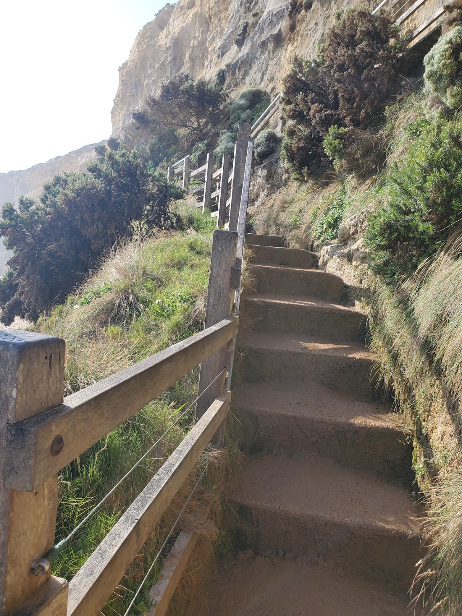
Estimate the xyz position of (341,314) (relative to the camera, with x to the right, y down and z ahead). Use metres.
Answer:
(1.19, 0.07, 4.36)

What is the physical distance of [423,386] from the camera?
2.96 metres

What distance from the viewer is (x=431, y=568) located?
7.53ft

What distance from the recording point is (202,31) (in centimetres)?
2605

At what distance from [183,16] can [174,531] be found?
34735mm

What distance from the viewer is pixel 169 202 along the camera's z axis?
810cm

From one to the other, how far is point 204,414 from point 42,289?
5.76m

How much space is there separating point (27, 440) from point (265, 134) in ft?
35.2

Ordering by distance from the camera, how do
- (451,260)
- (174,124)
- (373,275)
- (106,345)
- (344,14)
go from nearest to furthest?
1. (451,260)
2. (106,345)
3. (373,275)
4. (344,14)
5. (174,124)

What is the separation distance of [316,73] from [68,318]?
633 cm

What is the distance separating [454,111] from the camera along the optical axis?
165 inches

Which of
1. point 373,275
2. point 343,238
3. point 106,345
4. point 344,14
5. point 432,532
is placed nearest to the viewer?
point 432,532

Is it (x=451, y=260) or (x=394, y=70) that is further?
(x=394, y=70)

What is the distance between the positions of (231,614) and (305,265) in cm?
444

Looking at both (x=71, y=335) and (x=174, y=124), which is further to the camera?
(x=174, y=124)

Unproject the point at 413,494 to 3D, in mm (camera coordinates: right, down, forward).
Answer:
(1302, 1329, 2877)

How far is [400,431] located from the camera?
3098 millimetres

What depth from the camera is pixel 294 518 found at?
2.65 m

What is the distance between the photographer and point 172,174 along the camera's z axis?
12867 millimetres

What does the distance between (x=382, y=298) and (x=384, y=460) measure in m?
1.47

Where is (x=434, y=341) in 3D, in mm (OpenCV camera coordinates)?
(1391, 228, 2760)

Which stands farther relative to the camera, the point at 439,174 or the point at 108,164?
the point at 108,164

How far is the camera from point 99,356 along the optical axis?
3217 mm
